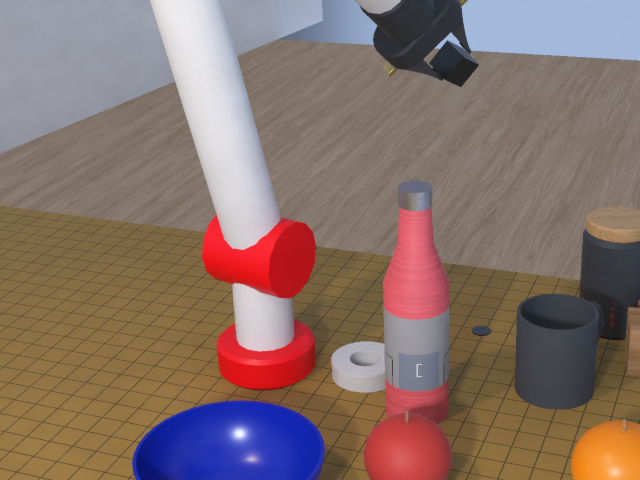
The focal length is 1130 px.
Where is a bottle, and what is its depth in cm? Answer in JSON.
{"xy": [416, 313], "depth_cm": 100.7}
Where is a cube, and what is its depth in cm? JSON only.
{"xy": [454, 63], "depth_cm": 134.2}
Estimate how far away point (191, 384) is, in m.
1.145
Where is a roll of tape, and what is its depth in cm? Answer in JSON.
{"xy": [359, 366], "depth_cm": 112.6}
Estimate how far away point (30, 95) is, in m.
4.581
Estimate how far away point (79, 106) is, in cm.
483.4
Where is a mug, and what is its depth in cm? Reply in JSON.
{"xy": [557, 354], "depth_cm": 105.0}
